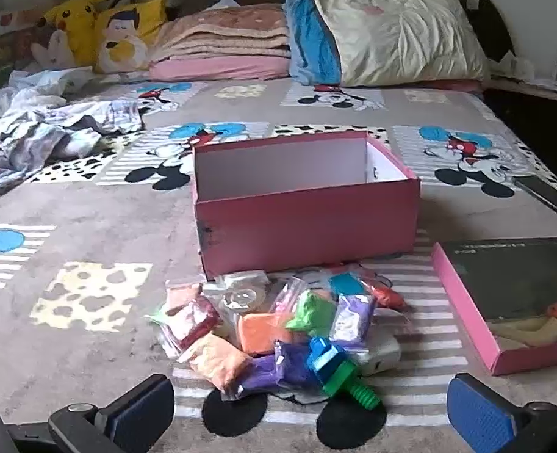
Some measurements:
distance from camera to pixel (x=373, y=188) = 529 mm
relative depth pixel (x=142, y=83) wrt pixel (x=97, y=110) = 412 mm
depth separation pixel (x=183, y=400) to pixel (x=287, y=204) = 122 mm
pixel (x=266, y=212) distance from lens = 520 mm
